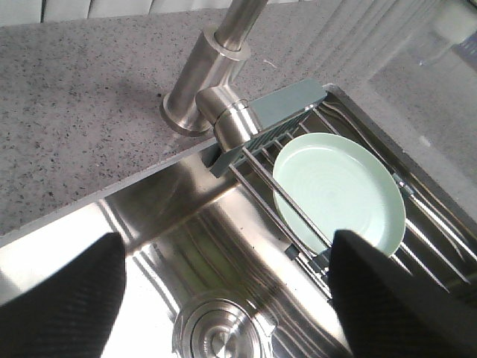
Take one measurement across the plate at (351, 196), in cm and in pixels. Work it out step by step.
Physical size ≈ 18.2 cm
Edge pixels: (298, 137), (397, 248)
Size in pixels = √((397 - 298)² + (248 - 137)²) = 149 px
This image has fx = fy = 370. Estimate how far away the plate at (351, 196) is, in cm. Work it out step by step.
Depth = focal length · physical size / size in pixels = 370 · 18.2 / 149 = 45.2 cm
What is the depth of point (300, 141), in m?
0.491
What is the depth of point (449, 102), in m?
0.757
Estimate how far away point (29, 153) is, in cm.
26.8
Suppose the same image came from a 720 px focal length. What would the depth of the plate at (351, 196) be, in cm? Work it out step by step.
Depth = focal length · physical size / size in pixels = 720 · 18.2 / 149 = 87.9 cm
